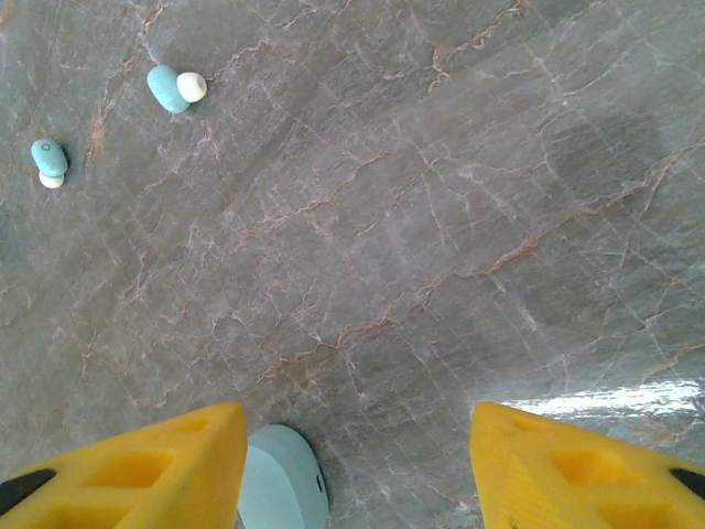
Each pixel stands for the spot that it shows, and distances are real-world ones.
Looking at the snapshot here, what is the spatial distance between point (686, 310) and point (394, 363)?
9.9cm

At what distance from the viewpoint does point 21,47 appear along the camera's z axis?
25.1 cm

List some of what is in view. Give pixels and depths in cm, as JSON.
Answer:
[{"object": "desk", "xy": [440, 220], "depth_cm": 15.4}]

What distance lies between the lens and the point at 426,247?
6.24 inches

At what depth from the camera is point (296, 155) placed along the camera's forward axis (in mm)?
177

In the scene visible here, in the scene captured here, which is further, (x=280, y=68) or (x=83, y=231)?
(x=83, y=231)

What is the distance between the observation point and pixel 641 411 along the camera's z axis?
5.34 inches

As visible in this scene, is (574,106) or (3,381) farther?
(3,381)

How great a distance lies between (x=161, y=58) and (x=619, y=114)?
0.632ft

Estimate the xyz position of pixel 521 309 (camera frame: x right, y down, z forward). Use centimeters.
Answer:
(5.6, 1.6, 14.7)

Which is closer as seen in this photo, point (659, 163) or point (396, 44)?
point (659, 163)

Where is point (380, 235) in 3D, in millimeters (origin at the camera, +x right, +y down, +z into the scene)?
(9, -10, 166)

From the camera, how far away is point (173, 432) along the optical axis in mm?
75

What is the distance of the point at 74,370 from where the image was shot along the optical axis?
300 mm

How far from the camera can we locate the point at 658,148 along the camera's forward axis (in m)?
0.120

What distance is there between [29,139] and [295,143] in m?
0.205

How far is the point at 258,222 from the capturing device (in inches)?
7.62

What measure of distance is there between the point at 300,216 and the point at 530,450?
0.440 feet
